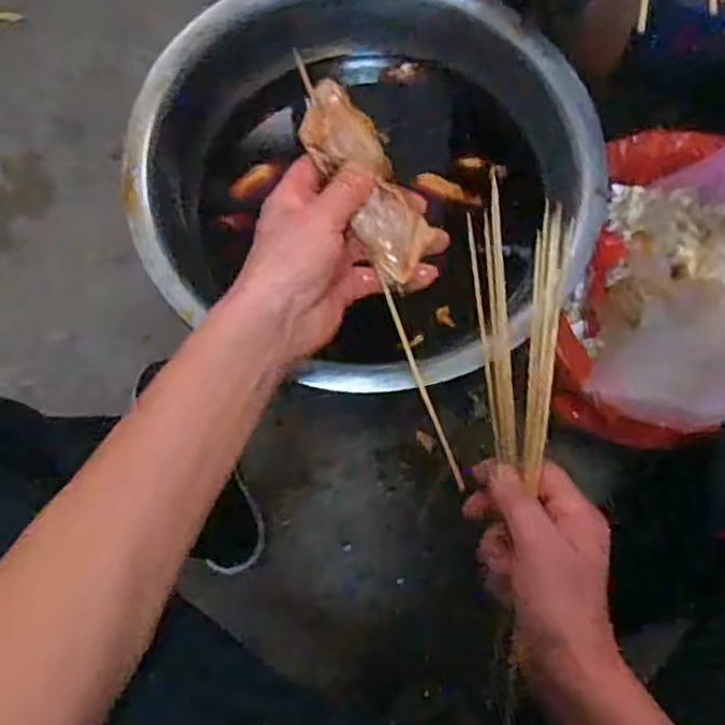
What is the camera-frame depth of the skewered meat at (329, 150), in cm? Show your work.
Edges: (301, 124), (465, 489)
Actual span across the line of sight: about 24.2 cm
Span in pixels = sqrt((465 - 301)^2 + (489 - 124)^2) = 400 px
Focal length: about 720 px
Distance from the camera = focal length * actual span / span in pixels = 720 * 24.2 / 400 = 43.6 cm
